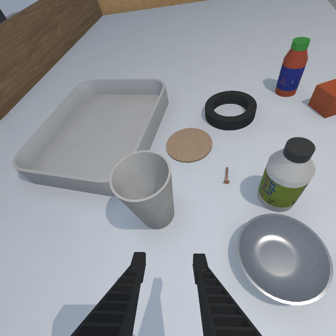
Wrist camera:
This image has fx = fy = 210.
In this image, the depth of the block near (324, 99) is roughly 39.7 cm.
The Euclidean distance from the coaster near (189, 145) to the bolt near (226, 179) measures 11.1 cm.
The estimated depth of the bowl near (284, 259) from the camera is 27.1 cm.
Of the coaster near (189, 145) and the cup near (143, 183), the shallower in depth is the cup.
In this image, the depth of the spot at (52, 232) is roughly 35.5 cm.
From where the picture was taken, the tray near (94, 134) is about 49.6 cm away.
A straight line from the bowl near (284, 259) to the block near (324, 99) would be 31.9 cm long.
